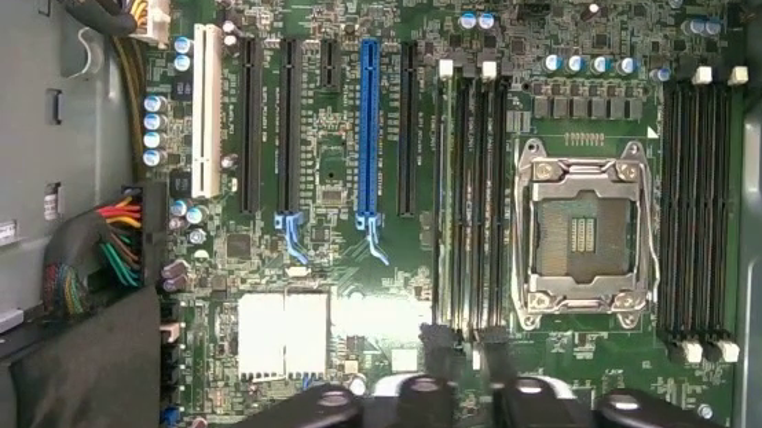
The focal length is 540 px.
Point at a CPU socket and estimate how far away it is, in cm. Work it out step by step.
Position in the image: (585, 258)
Opposite edges: (585, 158), (585, 313)
Size in the image = 313 - 158 = 155 px
Actual size ≈ 8.4 cm
Depth = focal length * actual size / size in the image = 540 * 8.4 / 155 = 29.3 cm
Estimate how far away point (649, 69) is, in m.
0.298
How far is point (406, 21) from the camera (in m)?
0.289
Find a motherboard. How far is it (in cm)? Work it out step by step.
Position in the image: (402, 147)
Opposite edges: (173, 201), (737, 189)
Size in the image = sqrt((737 - 173)^2 + (201 - 189)^2) = 564 px
Actual size ≈ 30.5 cm
Depth = focal length * actual size / size in the image = 540 * 30.5 / 564 = 29.2 cm
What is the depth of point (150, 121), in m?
0.272
